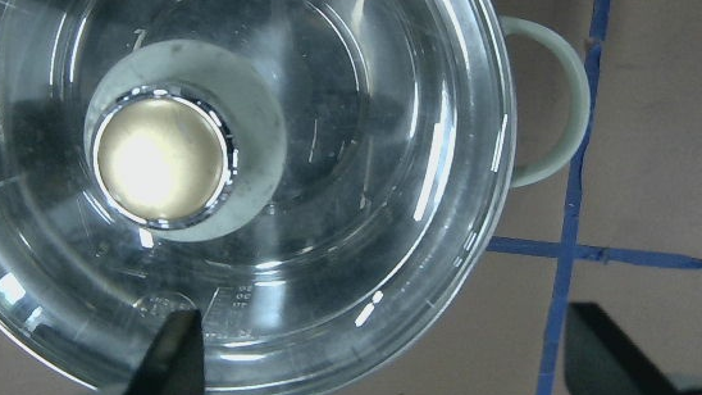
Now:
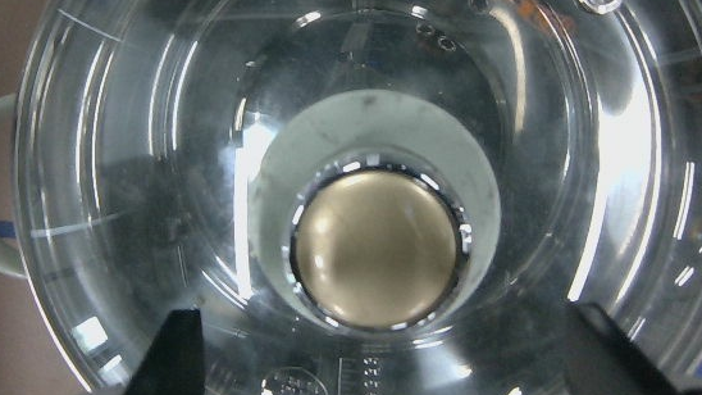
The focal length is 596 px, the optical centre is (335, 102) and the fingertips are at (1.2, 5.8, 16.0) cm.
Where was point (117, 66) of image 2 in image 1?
[9, 24]
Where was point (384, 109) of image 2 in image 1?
[188, 55]
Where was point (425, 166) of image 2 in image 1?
[210, 98]
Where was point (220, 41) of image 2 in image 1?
[118, 6]
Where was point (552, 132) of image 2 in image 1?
[397, 90]
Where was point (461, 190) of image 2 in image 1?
[251, 119]
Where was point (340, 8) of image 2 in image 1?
out of view
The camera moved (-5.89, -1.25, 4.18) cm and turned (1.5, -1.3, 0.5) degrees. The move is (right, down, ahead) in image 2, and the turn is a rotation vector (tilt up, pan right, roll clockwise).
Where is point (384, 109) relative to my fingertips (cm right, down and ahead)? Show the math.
Match in image 1: (188, 55)
Lens distortion: small
With the camera's turn undone = (188, 55) rotated by (-1.5, 1.3, -0.5) degrees = (202, 72)
Shift in x = 202 - 384 = -182 px
Pixels from centre = 202 - 335 = -133 px
Depth = (focal length * move right - pixels from centre * move ahead) / shift = (596 * (-5.89) - (-133) * 4.18) / (-182) = (-3510.44 - (-555.94)) / (-182) = -2954.5 / (-182) = 16.2 cm
Right of the camera = (x - centre x) * depth / focal length = (384 - 335) * 16.2 / 596 = 1.3 cm
Down from the camera = (y - centre y) * depth / focal length = (109 - 102) * 16.2 / 596 = 0.2 cm
From the fingertips = (right, down, depth) - fingertips = (1.3, 0.2, 16.2) - (1.2, 5.8, 16.0) = (0.1, -5.6, 0.2) cm
Would the fingertips close on that exact spot? no
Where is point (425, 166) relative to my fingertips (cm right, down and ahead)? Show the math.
Match in image 1: (210, 98)
Lens distortion: small
With the camera's turn undone = (210, 98) rotated by (-1.5, 1.3, -0.5) degrees = (224, 115)
Shift in x = 224 - 425 = -201 px
Pixels from centre = 224 - 335 = -111 px
Depth = (focal length * move right - pixels from centre * move ahead) / shift = (596 * (-5.89) - (-111) * 4.18) / (-201) = (-3510.44 - (-463.98)) / (-201) = -3046.46 / (-201) = 15.2 cm
Right of the camera = (x - centre x) * depth / focal length = (425 - 335) * 15.2 / 596 = 2.3 cm
Down from the camera = (y - centre y) * depth / focal length = (166 - 102) * 15.2 / 596 = 1.6 cm
From the fingertips = (right, down, depth) - fingertips = (2.3, 1.6, 15.2) - (1.2, 5.8, 16.0) = (1.1, -4.2, -0.8) cm
Would the fingertips close on that exact spot? no
